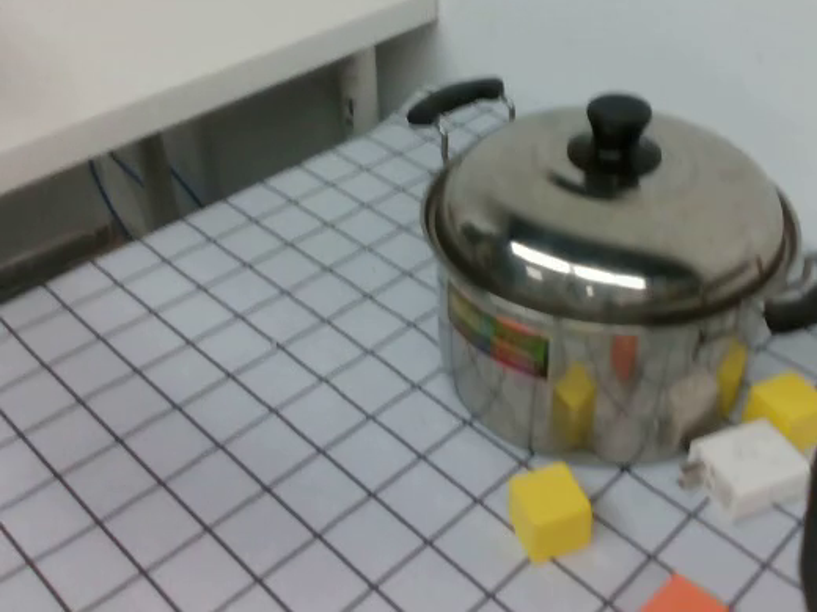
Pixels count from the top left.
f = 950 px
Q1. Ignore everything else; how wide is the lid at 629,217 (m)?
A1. about 0.189 meters

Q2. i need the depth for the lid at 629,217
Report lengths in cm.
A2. about 50.1 centimeters

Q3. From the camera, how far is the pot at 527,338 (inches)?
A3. about 19.9 inches

